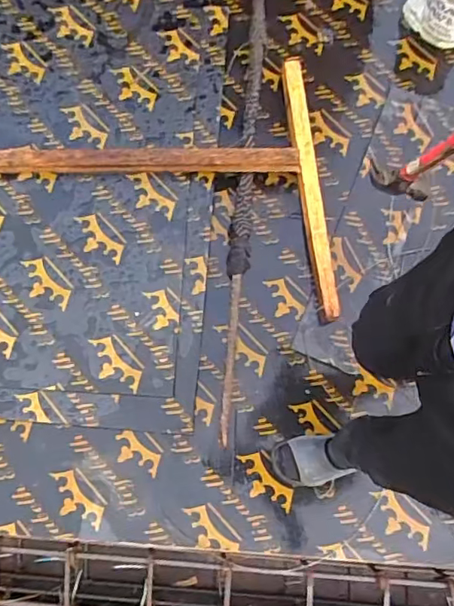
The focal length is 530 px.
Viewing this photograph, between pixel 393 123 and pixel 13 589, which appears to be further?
pixel 393 123

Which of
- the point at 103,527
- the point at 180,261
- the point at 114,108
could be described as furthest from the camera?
the point at 114,108

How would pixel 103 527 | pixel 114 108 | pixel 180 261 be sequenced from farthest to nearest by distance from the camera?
pixel 114 108 → pixel 180 261 → pixel 103 527

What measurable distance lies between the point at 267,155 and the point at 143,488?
2.942ft

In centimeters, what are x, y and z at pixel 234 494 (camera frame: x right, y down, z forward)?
(1.6, 46.3, 123.5)

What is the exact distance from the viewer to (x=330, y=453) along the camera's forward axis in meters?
1.212

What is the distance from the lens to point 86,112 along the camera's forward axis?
1514mm

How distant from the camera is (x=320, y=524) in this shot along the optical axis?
1227 millimetres

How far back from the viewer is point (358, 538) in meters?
1.216

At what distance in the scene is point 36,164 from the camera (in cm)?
143.2

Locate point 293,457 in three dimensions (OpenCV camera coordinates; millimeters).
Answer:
(157, 380, 1256)

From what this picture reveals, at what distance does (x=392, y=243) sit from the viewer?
1.445m

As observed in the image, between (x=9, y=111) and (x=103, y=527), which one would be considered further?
(x=9, y=111)

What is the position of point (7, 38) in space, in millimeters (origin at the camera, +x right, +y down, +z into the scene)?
(-638, -747, 1588)

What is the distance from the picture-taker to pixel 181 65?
1555 millimetres

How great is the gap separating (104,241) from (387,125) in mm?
858

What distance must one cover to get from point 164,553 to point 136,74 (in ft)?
4.221

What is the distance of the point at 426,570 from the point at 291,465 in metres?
0.431

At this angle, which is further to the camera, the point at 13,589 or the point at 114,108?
the point at 114,108

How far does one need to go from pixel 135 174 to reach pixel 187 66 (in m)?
0.359

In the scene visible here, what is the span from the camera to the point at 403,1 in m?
1.690

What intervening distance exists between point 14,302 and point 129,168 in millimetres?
461

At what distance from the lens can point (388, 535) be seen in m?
1.216
